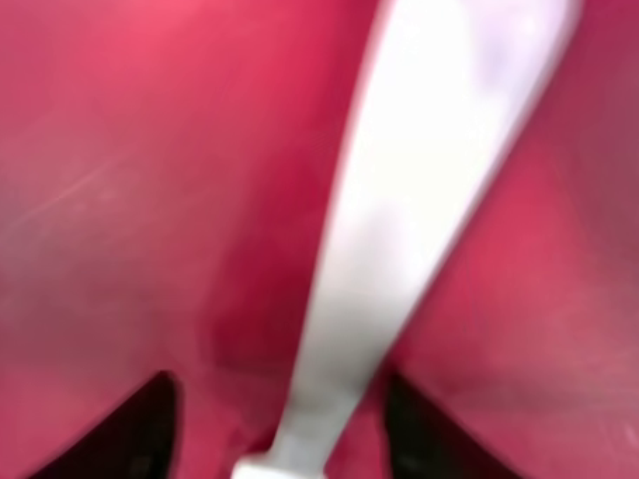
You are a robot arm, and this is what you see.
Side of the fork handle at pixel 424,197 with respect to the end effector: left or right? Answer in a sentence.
With respect to the fingers, the fork handle at pixel 424,197 is located on the right.
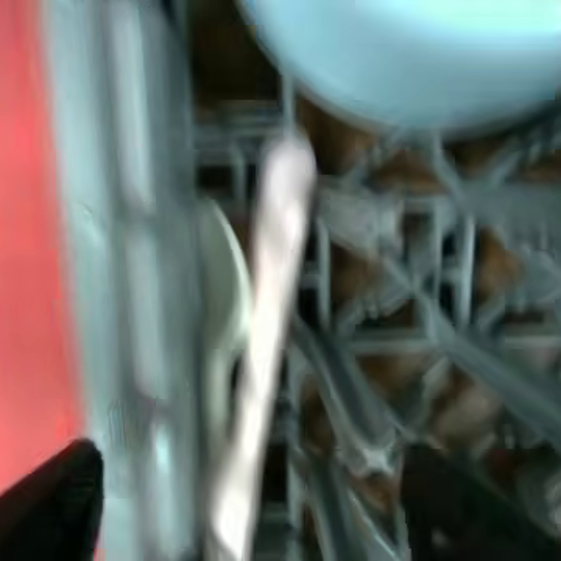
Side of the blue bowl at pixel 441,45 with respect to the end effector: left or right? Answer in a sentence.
With respect to the fingers, the blue bowl at pixel 441,45 is located on the right.
